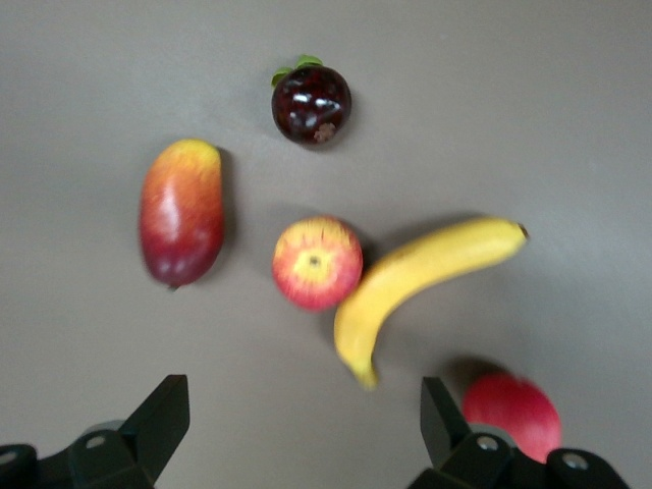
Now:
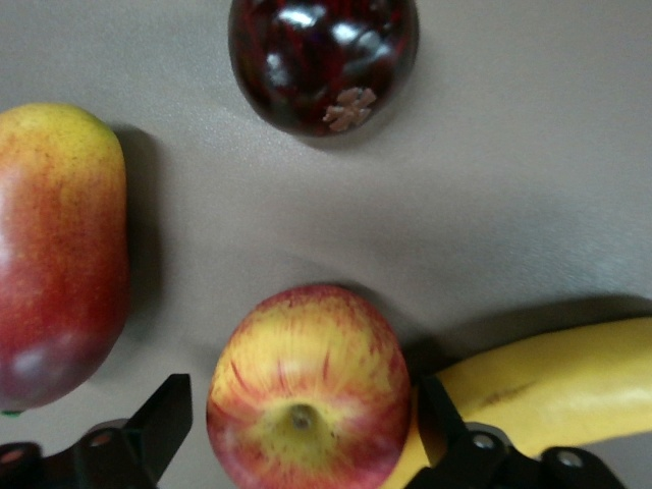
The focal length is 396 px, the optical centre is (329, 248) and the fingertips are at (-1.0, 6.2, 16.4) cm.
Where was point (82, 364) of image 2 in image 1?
[207, 260]
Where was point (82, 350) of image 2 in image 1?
[208, 252]
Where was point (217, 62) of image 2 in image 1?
[259, 113]
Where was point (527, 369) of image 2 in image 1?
[416, 244]
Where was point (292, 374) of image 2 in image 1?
[309, 240]
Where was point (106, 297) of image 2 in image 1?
[219, 226]
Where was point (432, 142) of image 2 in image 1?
[367, 143]
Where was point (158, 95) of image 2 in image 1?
[231, 130]
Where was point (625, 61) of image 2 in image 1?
[453, 99]
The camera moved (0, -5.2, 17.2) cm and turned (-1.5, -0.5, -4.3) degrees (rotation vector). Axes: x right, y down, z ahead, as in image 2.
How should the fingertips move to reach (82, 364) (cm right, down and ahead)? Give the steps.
Match in image 1: (207, 260)
Lens distortion: small
Corrected for the turn = (207, 260) rotated by (1.5, 0.5, 4.3) degrees = (211, 241)
Shift in x = 211 − 82 = 129 px
Pixels from centre = 211 − 329 = -118 px
Depth = (focal length × move right − pixels from centre × move ahead) ÷ shift = (396 × 0 − (-118) × 17.2) ÷ 129 = (0 − (-2029.6)) ÷ 129 = 2029.6 ÷ 129 = 15.7 cm
Right of the camera = (x − centre x) × depth ÷ focal length = (82 − 329) × 15.7 ÷ 396 = -9.8 cm
Down from the camera = (y − centre y) × depth ÷ focal length = (364 − 248) × 15.7 ÷ 396 = 4.6 cm
From the fingertips = (right, down, depth) − fingertips = (-9.8, 4.6, 15.7) − (-1.0, 6.2, 16.4) = (-8.8, -1.6, -0.7) cm
Would closing now pinch that exact spot? no
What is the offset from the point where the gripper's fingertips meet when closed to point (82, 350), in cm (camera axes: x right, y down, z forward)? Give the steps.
Match in image 1: (208, 252)
Lens distortion: small
Corrected for the turn = (208, 252) rotated by (1.5, 0.5, 4.3) degrees = (212, 233)
Shift in x = 212 − 82 = 130 px
Pixels from centre = 212 − 329 = -117 px
Depth = (focal length × move right − pixels from centre × move ahead) ÷ shift = (396 × 0 − (-117) × 17.2) ÷ 130 = (0 − (-2012.4)) ÷ 130 = 2012.4 ÷ 130 = 15.5 cm
Right of the camera = (x − centre x) × depth ÷ focal length = (82 − 329) × 15.5 ÷ 396 = -9.7 cm
Down from the camera = (y − centre y) × depth ÷ focal length = (350 − 248) × 15.5 ÷ 396 = 4.0 cm
From the fingertips = (right, down, depth) − fingertips = (-9.7, 4.0, 15.5) − (-1.0, 6.2, 16.4) = (-8.7, -2.2, -0.9) cm
Would closing now pinch that exact spot? no
